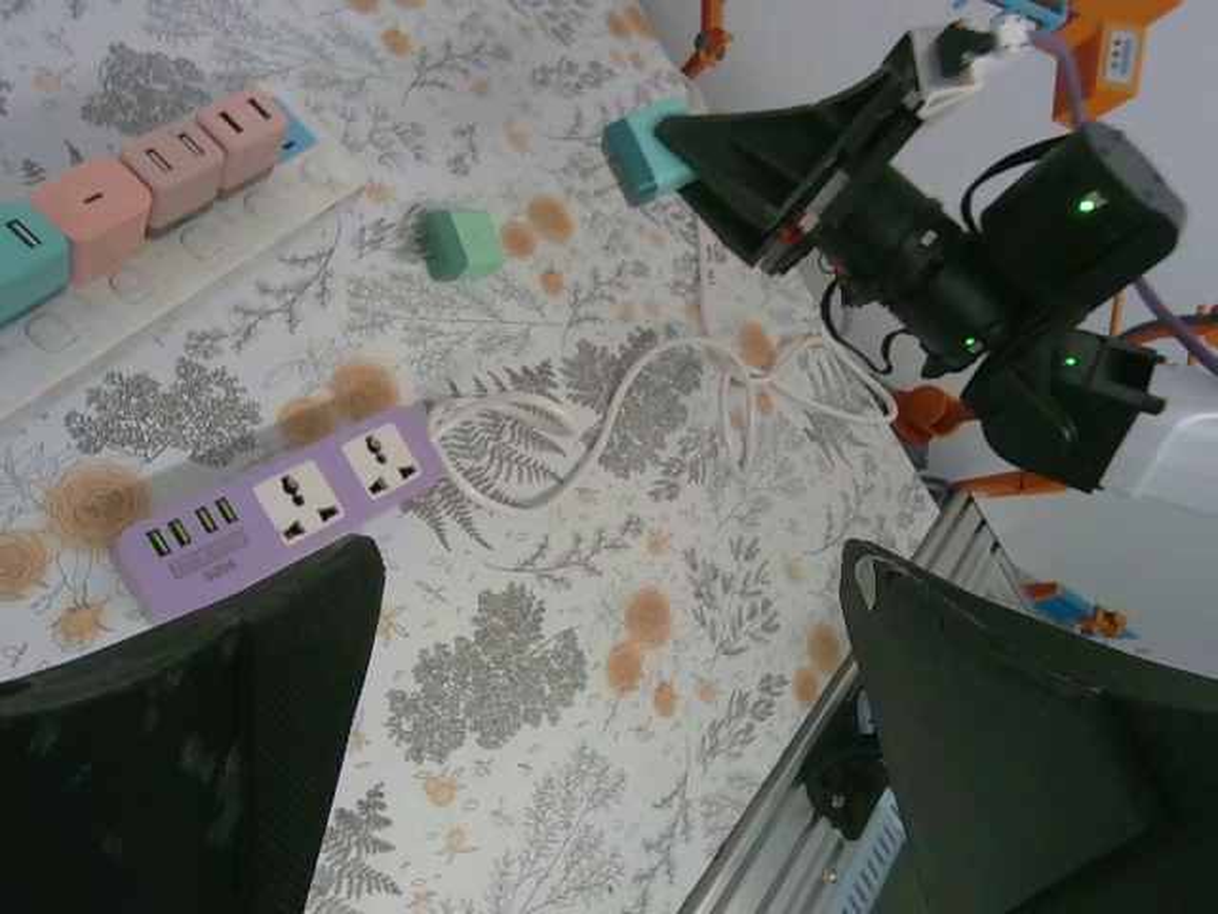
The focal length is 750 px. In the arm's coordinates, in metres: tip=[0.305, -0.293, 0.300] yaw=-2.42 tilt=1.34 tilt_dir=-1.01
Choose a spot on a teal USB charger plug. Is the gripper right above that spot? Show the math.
Teal USB charger plug: pixel (31, 242)
Going straight down, the gripper lands at: (288, 691)
Offset right in the picture ~ -0.145 m
Offset up in the picture ~ 0.152 m
Picture right, in the arm's axes = (cos(yaw), sin(yaw)) = (cos(-2.42), sin(-2.42)) = (-0.751, -0.661)
Picture up, in the arm's axes = (-sin(yaw), cos(yaw)) = (0.661, -0.751)
Move = offset right * picture right + offset up * picture up = -0.145 * (-0.751, -0.661) + 0.152 * (0.661, -0.751) = (0.209, -0.018) m
Target = tip + move = (0.305, -0.293) + (0.209, -0.018) = (0.514, -0.311) m
Distance to move = sqrt(0.209**2 + (-0.018)**2) = 0.210 m
Lined up (within 0.02 m)? 0.210 >= 0.02, so no
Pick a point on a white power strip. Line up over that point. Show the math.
White power strip: pixel (78, 328)
Going straight down, the gripper lands at: (288, 691)
Offset right in the picture ~ -0.127 m
Offset up in the picture ~ 0.145 m
Picture right, in the arm's axes = (cos(yaw), sin(yaw)) = (cos(-2.42), sin(-2.42)) = (-0.751, -0.661)
Picture up, in the arm's axes = (-sin(yaw), cos(yaw)) = (0.661, -0.751)
Move = offset right * picture right + offset up * picture up = -0.127 * (-0.751, -0.661) + 0.145 * (0.661, -0.751) = (0.191, -0.025) m
Target = tip + move = (0.305, -0.293) + (0.191, -0.025) = (0.496, -0.318) m
Distance to move = sqrt(0.191**2 + (-0.025)**2) = 0.193 m
Lined up before the move (within 0.02 m)? 0.193 >= 0.02, so no
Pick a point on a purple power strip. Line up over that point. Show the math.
Purple power strip: pixel (210, 547)
Going straight down, the gripper lands at: (288, 691)
Offset right in the picture ~ -0.053 m
Offset up in the picture ~ 0.057 m
Picture right, in the arm's axes = (cos(yaw), sin(yaw)) = (cos(-2.42), sin(-2.42)) = (-0.751, -0.661)
Picture up, in the arm's axes = (-sin(yaw), cos(yaw)) = (0.661, -0.751)
Move = offset right * picture right + offset up * picture up = -0.053 * (-0.751, -0.661) + 0.057 * (0.661, -0.751) = (0.077, -0.008) m
Target = tip + move = (0.305, -0.293) + (0.077, -0.008) = (0.382, -0.301) m
Distance to move = sqrt(0.077**2 + (-0.008)**2) = 0.077 m
Lined up before the move (within 0.02 m)? 0.077 >= 0.02, so no
